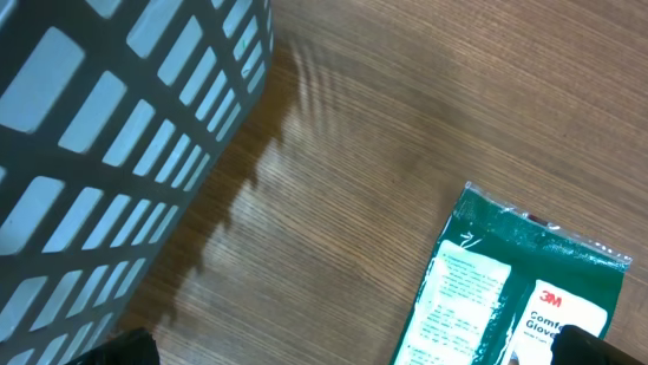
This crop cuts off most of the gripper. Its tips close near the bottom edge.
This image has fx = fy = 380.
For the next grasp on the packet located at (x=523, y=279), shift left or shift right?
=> right
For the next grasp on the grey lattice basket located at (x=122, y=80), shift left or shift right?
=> left
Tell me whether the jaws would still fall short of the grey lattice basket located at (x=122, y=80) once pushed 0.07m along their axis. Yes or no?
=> no
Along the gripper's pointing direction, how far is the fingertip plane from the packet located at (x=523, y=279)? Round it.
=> ~15cm
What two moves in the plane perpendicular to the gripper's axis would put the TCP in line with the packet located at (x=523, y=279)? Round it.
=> right by 12cm; down by 9cm
